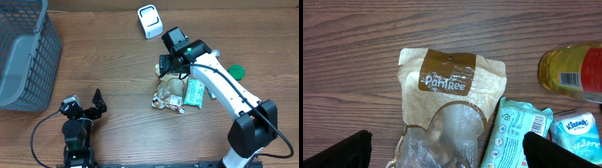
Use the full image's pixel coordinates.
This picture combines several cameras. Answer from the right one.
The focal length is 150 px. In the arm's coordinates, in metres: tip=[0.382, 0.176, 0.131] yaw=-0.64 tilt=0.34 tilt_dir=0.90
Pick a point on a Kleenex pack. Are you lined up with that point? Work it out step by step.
Kleenex pack: at (576, 133)
Spot straight below the gripper: (450, 101)
Offset right in the image ≈ 0.171 m
Offset up in the image ≈ -0.041 m
Image right, in the arm's axes = (cos(yaw), sin(yaw)) = (cos(-0.64), sin(-0.64)) = (0.802, -0.597)
Image up, in the arm's axes = (-sin(yaw), cos(yaw)) = (0.597, 0.802)
Move = offset right × image right + offset up × image up = 0.171 × (0.802, -0.597) + (-0.041) × (0.597, 0.802) = (0.113, -0.135) m
Target = tip + move = (0.382, 0.176) + (0.113, -0.135) = (0.495, 0.041) m
Length of the move = √(0.113² + (-0.135)²) = 0.176 m
Lined up (within 0.02 m)? 0.176 ≥ 0.02, so no
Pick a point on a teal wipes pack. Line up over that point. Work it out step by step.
Teal wipes pack: at (515, 135)
Spot straight below the gripper: (450, 101)
Offset right in the image ≈ 0.093 m
Offset up in the image ≈ -0.048 m
Image right, in the arm's axes = (cos(yaw), sin(yaw)) = (cos(-0.64), sin(-0.64)) = (0.802, -0.597)
Image up, in the arm's axes = (-sin(yaw), cos(yaw)) = (0.597, 0.802)
Move = offset right × image right + offset up × image up = 0.093 × (0.802, -0.597) + (-0.048) × (0.597, 0.802) = (0.046, -0.094) m
Target = tip + move = (0.382, 0.176) + (0.046, -0.094) = (0.428, 0.082) m
Length of the move = √(0.046² + (-0.094)²) = 0.105 m
Lined up to begin with (within 0.02 m)? 0.105 ≥ 0.02, so no
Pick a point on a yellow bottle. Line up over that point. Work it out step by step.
Yellow bottle: at (571, 70)
Spot straight below the gripper: (450, 101)
Offset right in the image ≈ 0.132 m
Offset up in the image ≈ 0.044 m
Image right, in the arm's axes = (cos(yaw), sin(yaw)) = (cos(-0.64), sin(-0.64)) = (0.802, -0.597)
Image up, in the arm's axes = (-sin(yaw), cos(yaw)) = (0.597, 0.802)
Move = offset right × image right + offset up × image up = 0.132 × (0.802, -0.597) + 0.044 × (0.597, 0.802) = (0.132, -0.044) m
Target = tip + move = (0.382, 0.176) + (0.132, -0.044) = (0.514, 0.132) m
Length of the move = √(0.132² + (-0.044)²) = 0.139 m
Lined up to begin with (within 0.02 m)? 0.139 ≥ 0.02, so no
